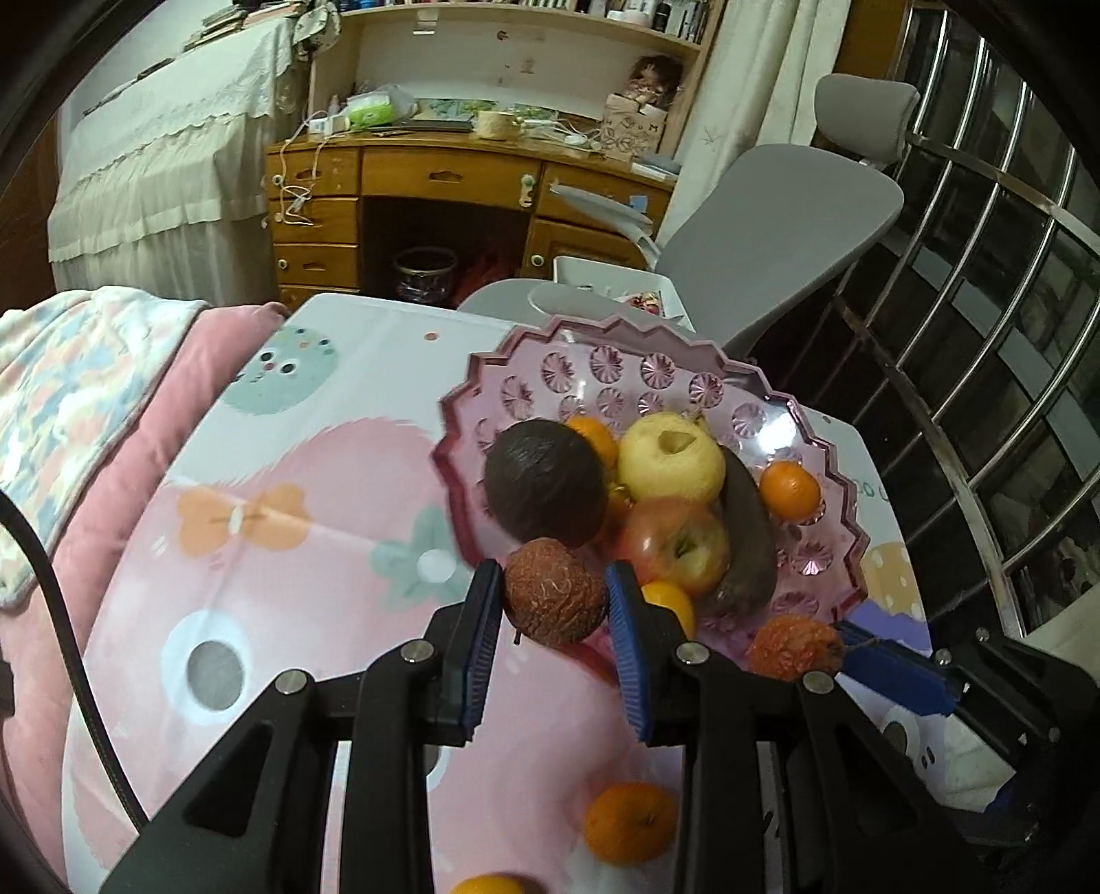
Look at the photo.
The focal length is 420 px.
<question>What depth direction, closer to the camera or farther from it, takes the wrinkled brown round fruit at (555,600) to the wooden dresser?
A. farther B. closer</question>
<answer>A</answer>
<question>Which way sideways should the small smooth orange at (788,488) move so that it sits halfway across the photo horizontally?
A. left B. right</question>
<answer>A</answer>
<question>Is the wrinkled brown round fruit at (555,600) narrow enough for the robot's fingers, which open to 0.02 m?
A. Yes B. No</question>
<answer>B</answer>
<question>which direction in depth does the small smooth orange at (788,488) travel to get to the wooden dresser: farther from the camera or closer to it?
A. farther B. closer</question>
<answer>A</answer>
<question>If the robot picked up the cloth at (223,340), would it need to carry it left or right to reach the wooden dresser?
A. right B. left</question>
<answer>A</answer>
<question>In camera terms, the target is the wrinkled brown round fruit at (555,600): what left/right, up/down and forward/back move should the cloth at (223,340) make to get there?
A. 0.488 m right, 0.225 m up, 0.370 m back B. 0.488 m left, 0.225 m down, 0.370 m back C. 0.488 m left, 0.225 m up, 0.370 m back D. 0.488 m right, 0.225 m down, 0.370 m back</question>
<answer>D</answer>
